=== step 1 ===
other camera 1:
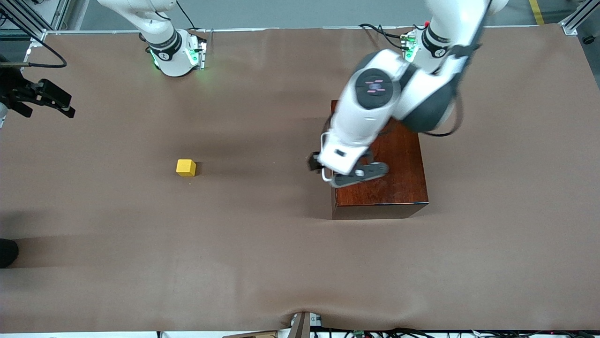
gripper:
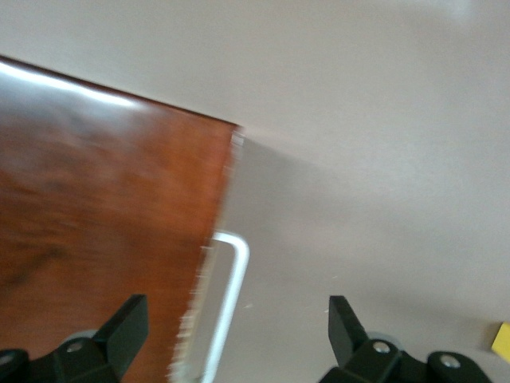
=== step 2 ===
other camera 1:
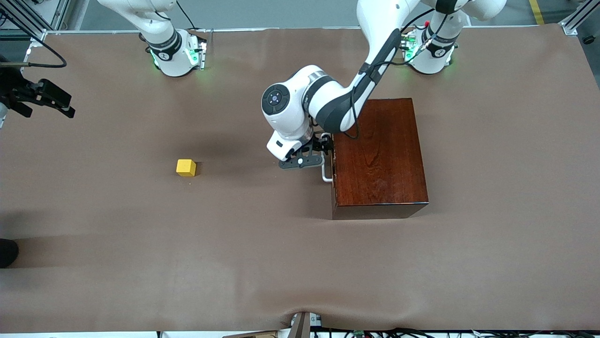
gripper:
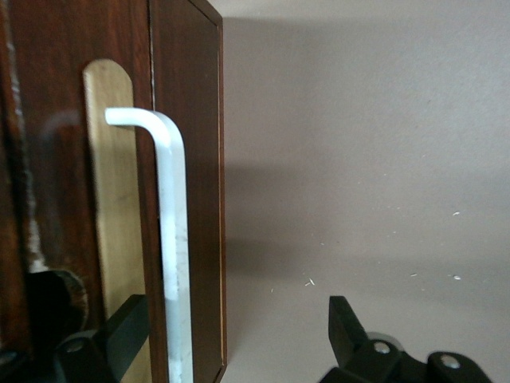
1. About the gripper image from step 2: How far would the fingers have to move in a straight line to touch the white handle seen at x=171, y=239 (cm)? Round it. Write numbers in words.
six centimetres
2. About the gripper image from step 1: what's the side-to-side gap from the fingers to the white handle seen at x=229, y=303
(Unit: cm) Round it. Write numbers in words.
left: three centimetres
